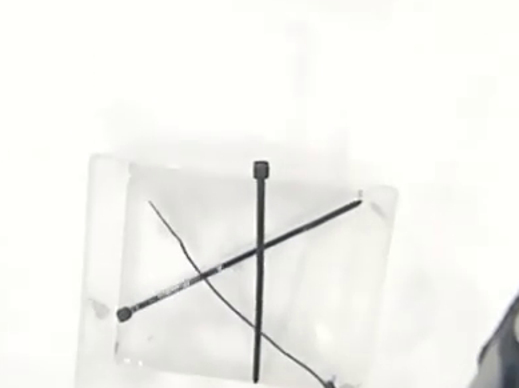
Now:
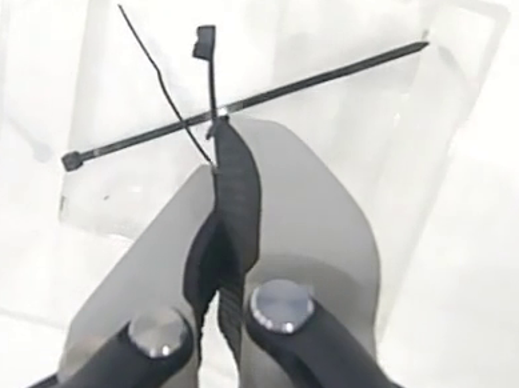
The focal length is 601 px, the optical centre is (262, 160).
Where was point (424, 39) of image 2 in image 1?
[359, 198]
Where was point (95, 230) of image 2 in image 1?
[142, 364]
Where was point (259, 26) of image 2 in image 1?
[246, 203]
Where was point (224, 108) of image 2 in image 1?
[227, 262]
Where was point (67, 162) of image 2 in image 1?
[120, 315]
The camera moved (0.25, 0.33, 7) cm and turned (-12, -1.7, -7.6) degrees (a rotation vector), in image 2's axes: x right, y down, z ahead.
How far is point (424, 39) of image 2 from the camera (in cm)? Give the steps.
Same point in image 1: (359, 198)
Lens distortion: small
Without the rotation = (359, 198) rotated by (12, 1.7, 7.6) degrees = (381, 86)
Shift in y = 86 - 39 = 47 px
Pixels from centre = 86 - 160 = -74 px
Depth = (focal length * move down - pixels from centre * move ahead) / shift = (601 * 0.33 - (-74) * 7) / 47 = (198.33 - (-518)) / 47 = 716.33 / 47 = 15.2 cm
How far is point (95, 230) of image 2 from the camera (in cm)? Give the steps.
Same point in image 1: (142, 364)
Lens distortion: small
Without the rotation = (142, 364) rotated by (12, 1.7, 7.6) degrees = (149, 215)
Shift in x = 149 - 95 = 54 px
Pixels from centre = 149 - 262 = -113 px
Depth = (focal length * move right - pixels from centre * move ahead) / shift = (601 * 0.25 - (-113) * 7) / 54 = (150.25 - (-791)) / 54 = 941.25 / 54 = 17.4 cm
